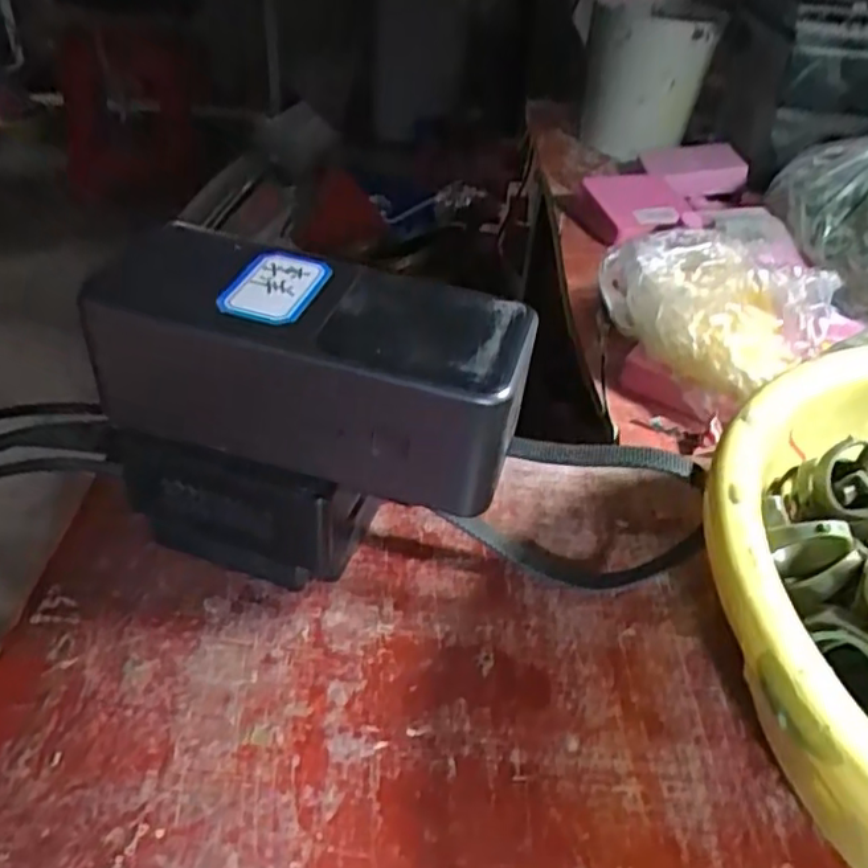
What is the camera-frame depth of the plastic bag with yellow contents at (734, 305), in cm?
40.2
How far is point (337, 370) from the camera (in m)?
0.215
